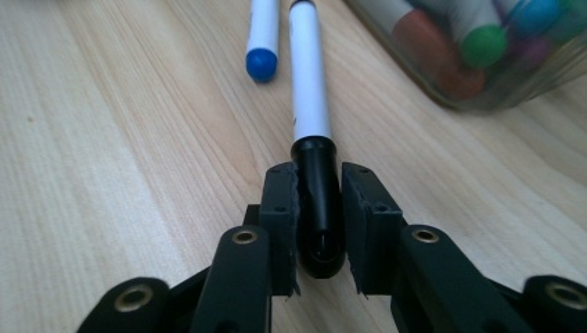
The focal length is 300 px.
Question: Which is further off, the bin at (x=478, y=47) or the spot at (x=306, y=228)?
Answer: bin at (x=478, y=47)

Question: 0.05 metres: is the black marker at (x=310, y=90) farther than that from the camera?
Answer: yes

